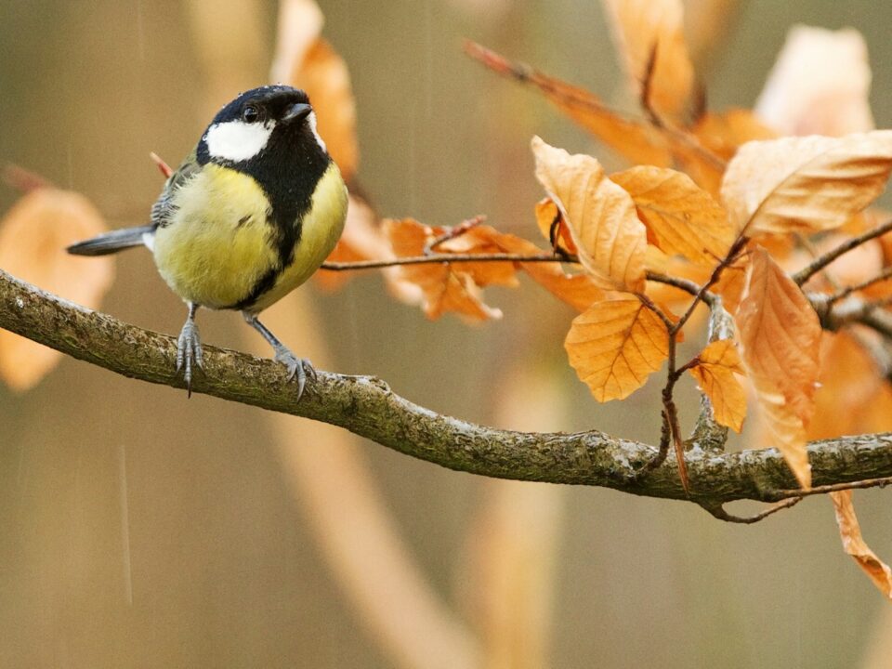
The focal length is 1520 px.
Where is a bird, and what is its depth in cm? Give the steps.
Position in the image: (242, 218)
Opposite edges: (178, 372), (301, 90)
Apparent size = √((301 - 178)² + (372 - 90)²) = 308 px
True size ≈ 9.2 cm
Depth = focal length × true size / apparent size = 1520 × 9.2 / 308 = 45.4 cm
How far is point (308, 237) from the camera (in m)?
0.44
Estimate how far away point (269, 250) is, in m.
0.44
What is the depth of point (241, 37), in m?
0.54
